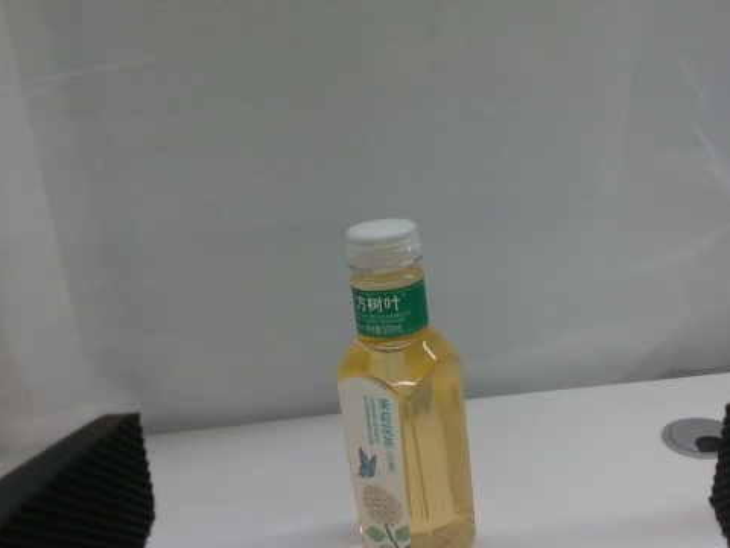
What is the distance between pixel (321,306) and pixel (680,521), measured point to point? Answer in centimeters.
32 cm

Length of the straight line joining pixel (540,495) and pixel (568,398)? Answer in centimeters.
14 cm

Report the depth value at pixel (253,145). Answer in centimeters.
56 cm

